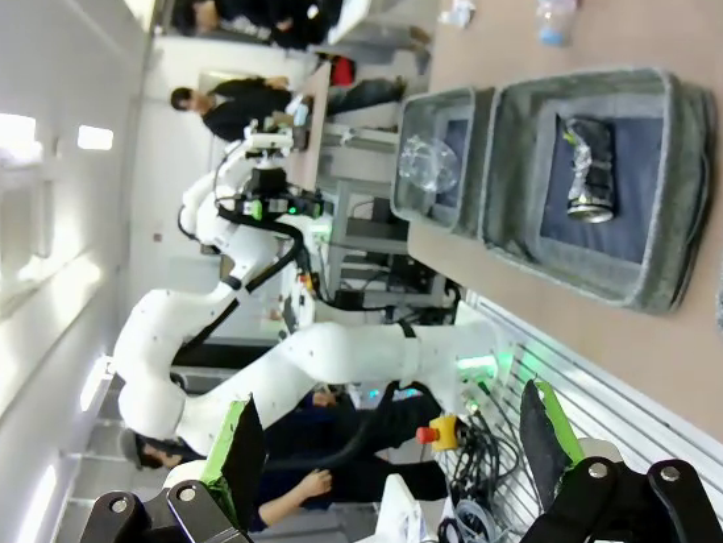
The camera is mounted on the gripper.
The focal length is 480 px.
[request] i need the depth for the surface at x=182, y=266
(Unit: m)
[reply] 5.11 m
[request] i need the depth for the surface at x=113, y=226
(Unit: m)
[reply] 4.61 m
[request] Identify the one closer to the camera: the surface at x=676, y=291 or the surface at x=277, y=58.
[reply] The surface at x=676, y=291
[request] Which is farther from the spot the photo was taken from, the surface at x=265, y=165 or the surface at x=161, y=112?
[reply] The surface at x=161, y=112
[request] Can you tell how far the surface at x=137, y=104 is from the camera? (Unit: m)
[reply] 5.12 m
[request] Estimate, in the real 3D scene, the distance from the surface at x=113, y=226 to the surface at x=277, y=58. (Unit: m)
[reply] 2.87 m
